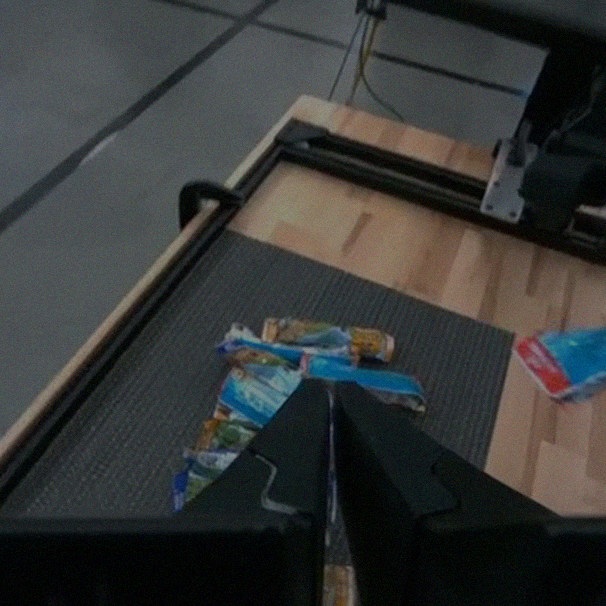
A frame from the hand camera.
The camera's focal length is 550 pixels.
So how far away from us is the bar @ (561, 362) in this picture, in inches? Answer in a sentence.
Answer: As far as I can tell, the bar @ (561, 362) is 9.7 inches from the camera.
